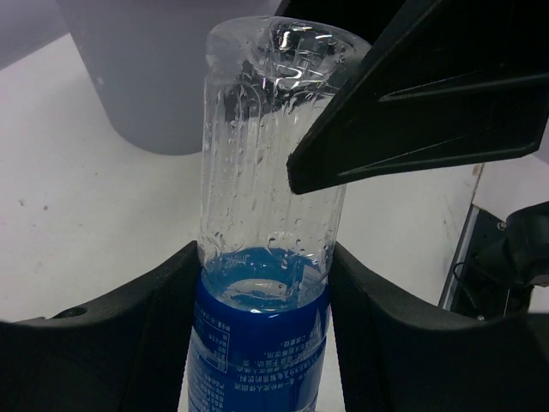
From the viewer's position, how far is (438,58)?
0.314 ft

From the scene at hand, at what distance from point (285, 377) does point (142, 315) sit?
5.7 cm

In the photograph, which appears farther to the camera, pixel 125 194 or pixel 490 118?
pixel 125 194

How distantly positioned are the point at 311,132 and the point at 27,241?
412 mm

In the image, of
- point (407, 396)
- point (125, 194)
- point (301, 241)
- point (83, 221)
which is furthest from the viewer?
point (125, 194)

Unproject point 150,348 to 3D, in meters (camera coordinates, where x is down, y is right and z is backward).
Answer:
(0.035, -0.033, -0.083)

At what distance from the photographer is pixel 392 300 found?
8.0 cm

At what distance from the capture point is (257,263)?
0.117 metres

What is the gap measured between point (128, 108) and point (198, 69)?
0.374ft

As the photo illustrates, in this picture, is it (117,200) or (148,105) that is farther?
(117,200)

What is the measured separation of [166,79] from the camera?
1.112ft

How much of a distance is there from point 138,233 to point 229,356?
343 millimetres

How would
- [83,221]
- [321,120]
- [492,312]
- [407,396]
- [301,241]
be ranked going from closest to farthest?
[407,396] < [321,120] < [301,241] < [83,221] < [492,312]

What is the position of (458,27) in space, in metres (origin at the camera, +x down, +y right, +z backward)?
(-0.051, 0.050, -0.092)

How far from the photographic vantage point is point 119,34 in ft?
0.958

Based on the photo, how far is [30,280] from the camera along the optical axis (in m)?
0.362

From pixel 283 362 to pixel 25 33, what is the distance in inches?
24.92

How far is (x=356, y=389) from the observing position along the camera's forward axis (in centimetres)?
9.2

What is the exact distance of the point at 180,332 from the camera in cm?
10.5

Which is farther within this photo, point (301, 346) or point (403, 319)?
point (301, 346)

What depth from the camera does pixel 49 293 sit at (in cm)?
36.1

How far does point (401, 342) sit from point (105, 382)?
58mm

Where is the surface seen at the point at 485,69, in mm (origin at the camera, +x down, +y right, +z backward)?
(-43, 63, -102)
